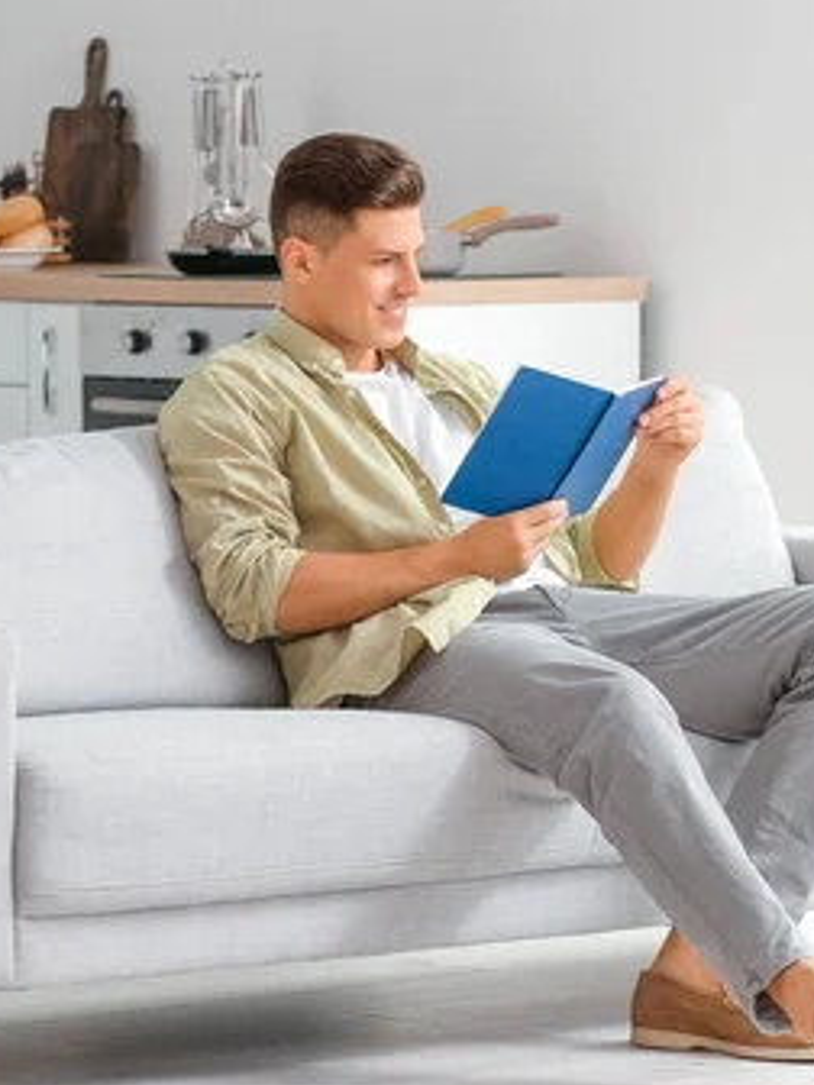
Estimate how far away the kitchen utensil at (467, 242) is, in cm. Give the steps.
Edge pixels: (423, 277), (554, 214)
Physical size ≈ 22.7 cm
Size in the image = √((554 - 423)² + (277 - 214)²) = 145 px
Focal length ≈ 4910 px
Distance = focal length × physical size / size in the image = 4910 × 22.7 / 145 = 768.7 cm
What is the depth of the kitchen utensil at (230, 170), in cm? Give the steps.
Edge pixels: (225, 69), (225, 249)
Physical size ≈ 30.3 cm
Size in the image = 249 - 69 = 180 px
Distance = focal length × physical size / size in the image = 4910 × 30.3 / 180 = 826.5 cm
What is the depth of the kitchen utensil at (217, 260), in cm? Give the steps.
Edge pixels: (168, 262), (278, 262)
Physical size ≈ 17.4 cm
Size in the image = 278 - 168 = 110 px
Distance = focal length × physical size / size in the image = 4910 × 17.4 / 110 = 776.7 cm
